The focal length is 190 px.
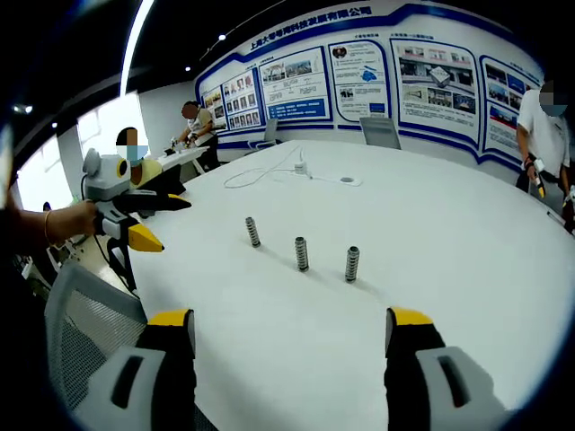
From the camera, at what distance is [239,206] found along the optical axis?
49.2cm

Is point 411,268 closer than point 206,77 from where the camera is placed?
Yes

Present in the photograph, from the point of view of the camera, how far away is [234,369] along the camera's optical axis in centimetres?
15.8

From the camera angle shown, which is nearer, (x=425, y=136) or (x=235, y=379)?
(x=235, y=379)

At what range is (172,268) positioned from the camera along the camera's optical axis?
0.31 m

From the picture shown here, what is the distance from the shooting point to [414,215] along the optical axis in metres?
0.35

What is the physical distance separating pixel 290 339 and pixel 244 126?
3614 mm

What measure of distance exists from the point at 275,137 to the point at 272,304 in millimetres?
2730

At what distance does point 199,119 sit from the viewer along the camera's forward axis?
201.2 centimetres

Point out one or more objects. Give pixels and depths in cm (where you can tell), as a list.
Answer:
- pins (253, 232): 32.6 cm
- mesh chair (86, 324)

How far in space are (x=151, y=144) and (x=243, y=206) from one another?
4.40m

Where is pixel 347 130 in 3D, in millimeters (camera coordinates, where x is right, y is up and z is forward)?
(691, 1124, 2051)

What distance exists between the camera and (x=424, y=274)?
0.23 m

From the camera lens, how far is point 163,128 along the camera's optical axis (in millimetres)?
3266

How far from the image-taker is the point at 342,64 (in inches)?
61.16

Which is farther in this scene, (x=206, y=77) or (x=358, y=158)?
(x=206, y=77)

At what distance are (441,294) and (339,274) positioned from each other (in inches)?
6.40

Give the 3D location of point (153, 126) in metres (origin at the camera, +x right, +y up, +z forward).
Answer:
(-3.126, 2.188, 3.033)
